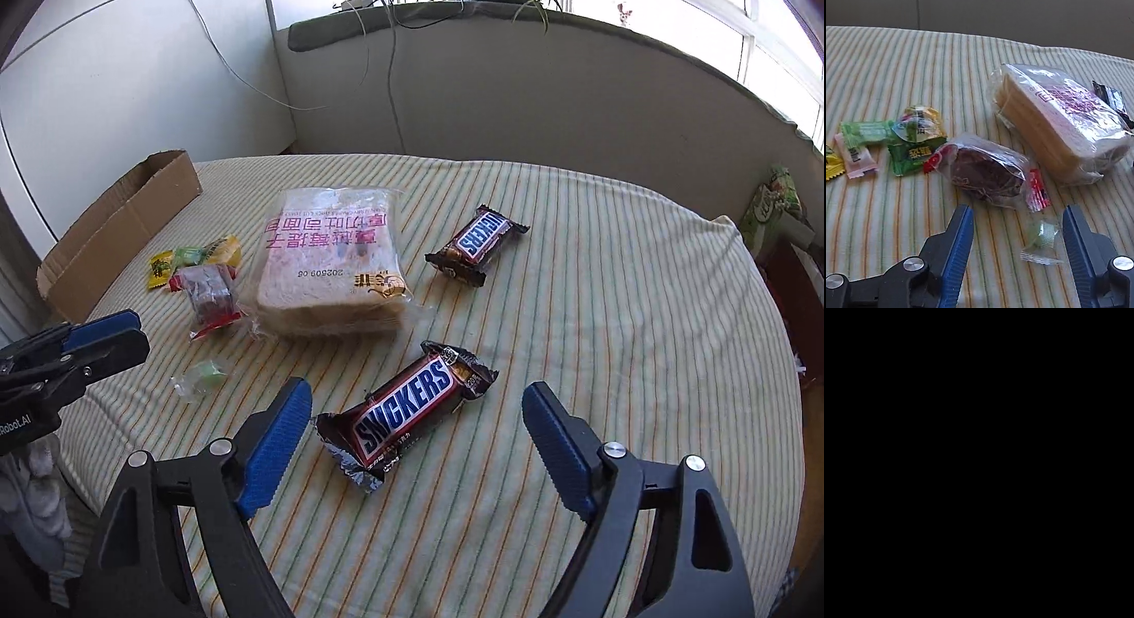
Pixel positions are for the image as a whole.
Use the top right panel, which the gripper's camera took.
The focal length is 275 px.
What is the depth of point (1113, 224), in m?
0.189
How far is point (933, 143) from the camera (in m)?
0.187
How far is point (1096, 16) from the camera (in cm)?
70.6
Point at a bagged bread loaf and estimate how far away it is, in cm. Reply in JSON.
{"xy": [1060, 121], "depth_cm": 18.8}
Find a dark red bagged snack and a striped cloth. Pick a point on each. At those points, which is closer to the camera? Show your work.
Dark red bagged snack: pixel (986, 171), depth ~ 15.7 cm
Striped cloth: pixel (890, 68), depth ~ 24.2 cm
Compare the depths: 15.7 < 24.2
Closer to the camera: dark red bagged snack
